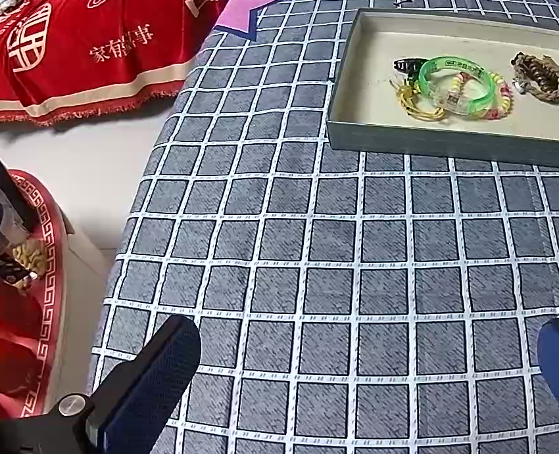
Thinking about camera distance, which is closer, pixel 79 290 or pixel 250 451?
pixel 250 451

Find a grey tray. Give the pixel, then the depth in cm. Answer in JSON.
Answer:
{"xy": [478, 141], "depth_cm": 30.0}

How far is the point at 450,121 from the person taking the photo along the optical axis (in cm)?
34.6

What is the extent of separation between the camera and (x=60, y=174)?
1.327 meters

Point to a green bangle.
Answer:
(458, 79)

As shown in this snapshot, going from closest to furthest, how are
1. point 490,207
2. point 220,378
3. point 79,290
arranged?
1. point 220,378
2. point 490,207
3. point 79,290

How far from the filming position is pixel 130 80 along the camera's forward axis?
46.45 inches

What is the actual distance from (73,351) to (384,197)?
0.562m

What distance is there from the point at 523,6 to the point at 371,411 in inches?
22.41

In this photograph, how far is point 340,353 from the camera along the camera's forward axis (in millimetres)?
263

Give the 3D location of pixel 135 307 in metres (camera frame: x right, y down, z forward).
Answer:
(-0.120, 0.065, 0.314)

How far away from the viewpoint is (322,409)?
0.245 meters

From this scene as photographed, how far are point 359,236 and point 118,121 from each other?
132.4cm

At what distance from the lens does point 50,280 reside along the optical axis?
0.611 m

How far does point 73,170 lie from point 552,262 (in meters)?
1.440

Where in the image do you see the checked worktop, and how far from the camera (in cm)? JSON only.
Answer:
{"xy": [363, 266], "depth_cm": 29.3}

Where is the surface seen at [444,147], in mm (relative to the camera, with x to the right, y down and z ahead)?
(138, -67, 318)

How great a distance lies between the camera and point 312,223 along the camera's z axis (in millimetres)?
321

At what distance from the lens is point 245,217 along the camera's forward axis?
339 mm

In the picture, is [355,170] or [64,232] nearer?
[355,170]
